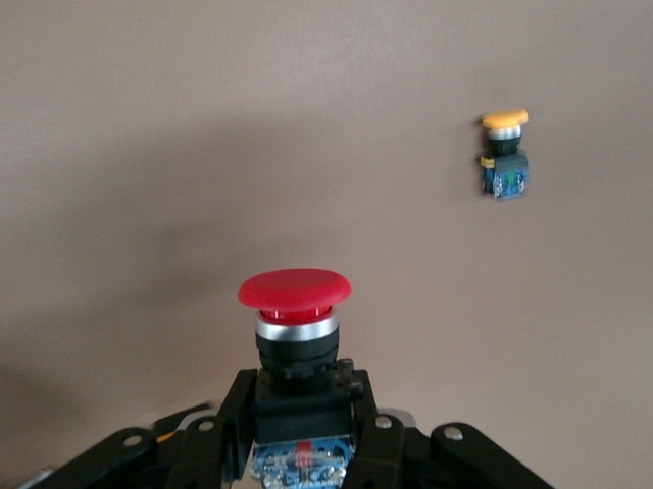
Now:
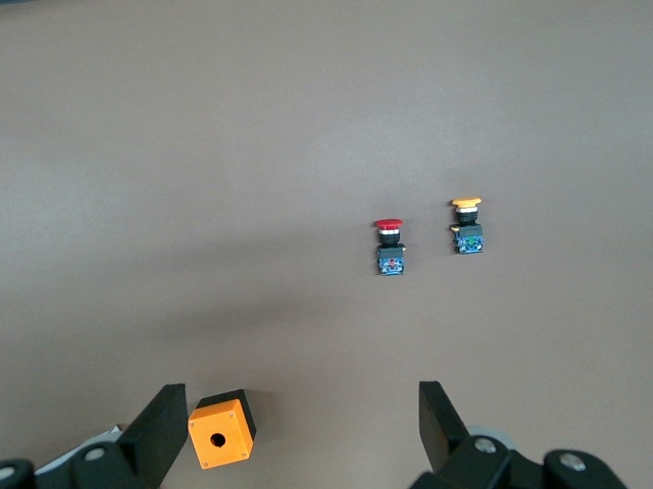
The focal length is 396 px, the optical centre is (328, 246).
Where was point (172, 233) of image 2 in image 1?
[54, 211]
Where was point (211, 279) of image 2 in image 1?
[132, 271]
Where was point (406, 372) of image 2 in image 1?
[419, 354]
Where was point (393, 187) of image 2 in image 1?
[392, 106]
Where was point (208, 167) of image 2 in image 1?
[85, 97]
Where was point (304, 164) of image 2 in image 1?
[247, 78]
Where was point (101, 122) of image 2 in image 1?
out of view
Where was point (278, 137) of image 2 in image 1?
[195, 32]
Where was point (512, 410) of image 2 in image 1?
[546, 378]
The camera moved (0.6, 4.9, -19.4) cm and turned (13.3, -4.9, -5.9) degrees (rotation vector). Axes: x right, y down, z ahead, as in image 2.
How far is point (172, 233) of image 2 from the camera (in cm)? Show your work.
In image 1: (54, 211)
Lens distortion: small
With the camera's turn undone = (54, 211) rotated by (-13.3, 4.9, 5.9) degrees = (102, 278)
Disparity in x = 102 - 172 = -70 px
Pixels from centre = 102 - 328 = -226 px
Depth = (focal length * move right - pixels from centre * move ahead) / disparity = (396 * 0.6 - (-226) * (-19.4)) / (-70) = (237.6 - 4384.4) / (-70) = -4146.8 / (-70) = 59.2 cm
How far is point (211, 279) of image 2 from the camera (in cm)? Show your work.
In image 1: (132, 271)
Lens distortion: small
With the camera's turn undone = (132, 271) rotated by (-13.3, 4.9, 5.9) degrees = (160, 344)
Disparity in y = 344 - 279 = 65 px
Pixels from centre = 344 - 246 = 98 px
Depth = (focal length * move down - pixels from centre * move ahead) / disparity = (396 * 4.9 - 98 * (-19.4)) / 65 = (1940.4 - (-1901.2)) / 65 = 3841.6 / 65 = 59.1 cm
